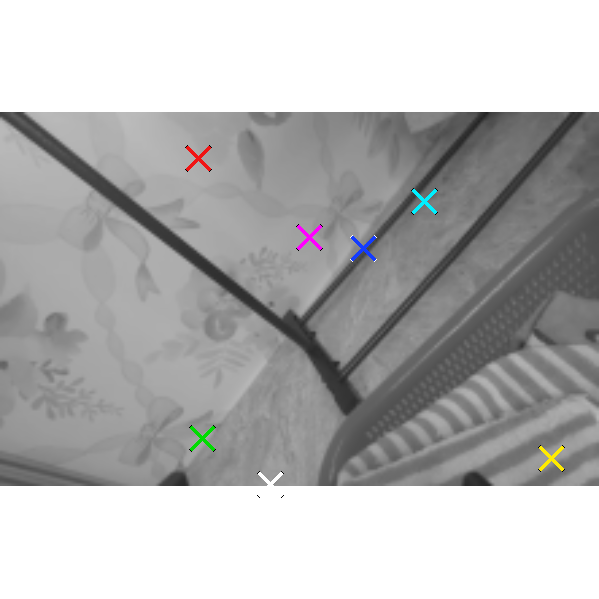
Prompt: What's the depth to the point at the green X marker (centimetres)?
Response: About 63.2 cm.

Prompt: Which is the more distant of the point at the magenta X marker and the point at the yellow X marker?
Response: The point at the magenta X marker is further away.

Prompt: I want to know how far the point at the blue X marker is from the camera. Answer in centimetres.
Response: It's 57.3 cm away.

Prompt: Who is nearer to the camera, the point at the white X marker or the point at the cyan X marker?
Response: The point at the white X marker is in front.

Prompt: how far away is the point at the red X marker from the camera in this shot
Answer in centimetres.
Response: It's roughly 52.1 cm from the lens.

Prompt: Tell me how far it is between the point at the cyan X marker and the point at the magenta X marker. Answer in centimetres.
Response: My estimate is 23.7 cm.

